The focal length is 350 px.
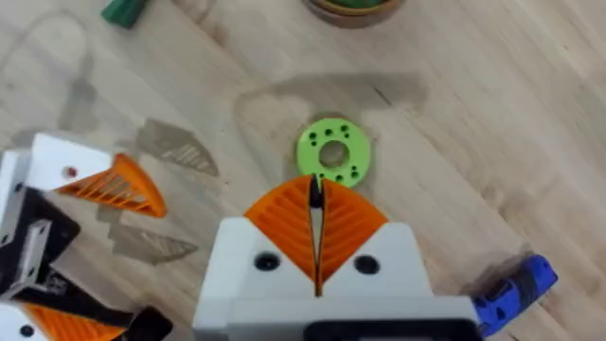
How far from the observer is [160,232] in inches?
17.72

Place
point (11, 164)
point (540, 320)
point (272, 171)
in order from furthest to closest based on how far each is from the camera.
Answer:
1. point (540, 320)
2. point (272, 171)
3. point (11, 164)

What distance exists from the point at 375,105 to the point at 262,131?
141 mm

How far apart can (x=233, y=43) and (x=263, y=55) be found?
37 millimetres

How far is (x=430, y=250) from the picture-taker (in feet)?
1.538

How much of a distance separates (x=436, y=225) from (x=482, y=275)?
4.10 inches

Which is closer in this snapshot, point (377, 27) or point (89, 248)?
point (377, 27)

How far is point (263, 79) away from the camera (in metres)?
0.410

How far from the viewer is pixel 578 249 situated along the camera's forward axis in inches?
18.79

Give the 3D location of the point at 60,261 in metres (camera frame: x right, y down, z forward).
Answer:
(-0.325, 0.127, 0.455)

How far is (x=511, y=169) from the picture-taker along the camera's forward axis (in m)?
0.447

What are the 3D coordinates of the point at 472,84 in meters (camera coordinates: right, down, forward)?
(0.200, -0.098, 0.420)

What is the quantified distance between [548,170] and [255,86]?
0.391 metres

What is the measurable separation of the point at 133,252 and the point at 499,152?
49.0 centimetres

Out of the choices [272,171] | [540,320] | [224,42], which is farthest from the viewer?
[540,320]

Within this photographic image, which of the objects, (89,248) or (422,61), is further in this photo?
(89,248)

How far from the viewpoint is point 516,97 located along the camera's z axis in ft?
1.397

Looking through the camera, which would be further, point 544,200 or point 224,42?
point 544,200

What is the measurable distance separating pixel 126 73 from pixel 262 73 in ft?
0.521

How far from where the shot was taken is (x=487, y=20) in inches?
15.91

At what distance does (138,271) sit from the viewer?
0.460 meters

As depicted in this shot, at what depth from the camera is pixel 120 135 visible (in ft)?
1.380

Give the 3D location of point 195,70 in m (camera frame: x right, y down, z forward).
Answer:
(-0.131, -0.112, 0.406)
